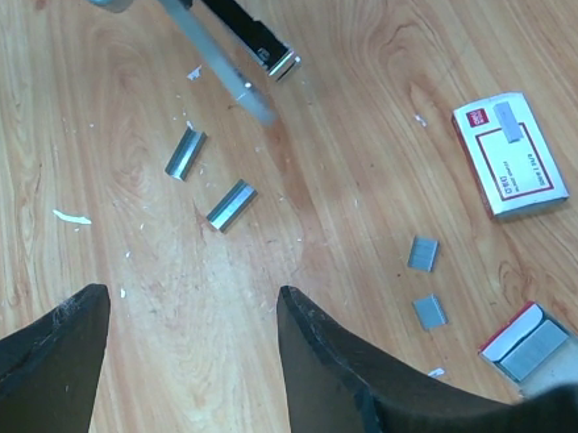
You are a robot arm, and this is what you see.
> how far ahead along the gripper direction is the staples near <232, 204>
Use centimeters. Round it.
15 cm or so.
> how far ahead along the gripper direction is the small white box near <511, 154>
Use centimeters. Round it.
13 cm or so.
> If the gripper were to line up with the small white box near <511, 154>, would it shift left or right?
For the small white box near <511, 154>, it's right.
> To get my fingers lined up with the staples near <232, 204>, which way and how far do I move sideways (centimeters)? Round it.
Estimate: 2 cm to the right.
